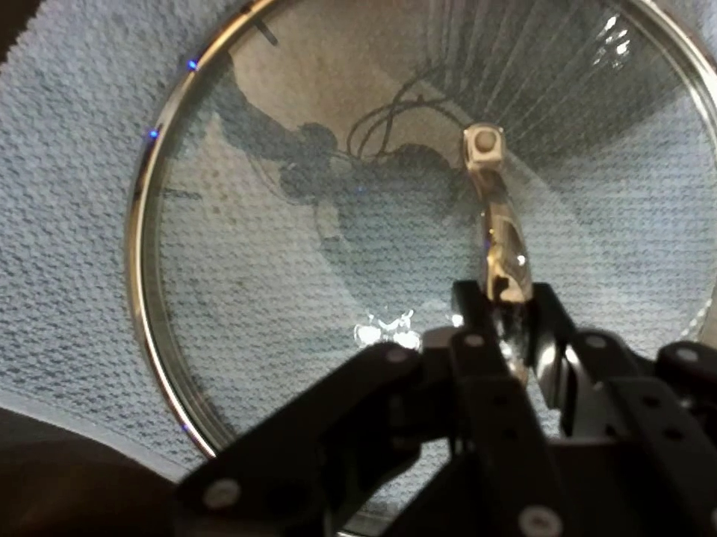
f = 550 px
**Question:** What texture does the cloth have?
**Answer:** The cloth has a bumpy, waffle-like woven texture.

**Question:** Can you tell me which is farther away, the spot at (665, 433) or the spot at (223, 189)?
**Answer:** the spot at (223, 189)

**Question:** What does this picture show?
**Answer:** It shows a black gripper at the metal handle of a clear glass lid resting on a pale blue-grey cloth.

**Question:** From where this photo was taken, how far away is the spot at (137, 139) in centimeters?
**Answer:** 20.8 cm

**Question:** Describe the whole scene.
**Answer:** A round glass lid with a shiny metal rim and an arched metal handle lies on a pale blue-grey textured cloth. A black gripper reaches in from the bottom of the view with its jaws around one end of the handle. The glass shows reflections of dark shapes, cables and bright lights.

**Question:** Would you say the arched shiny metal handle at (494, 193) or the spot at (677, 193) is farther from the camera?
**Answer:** the spot at (677, 193)

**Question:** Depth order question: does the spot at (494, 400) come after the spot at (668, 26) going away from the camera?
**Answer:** no

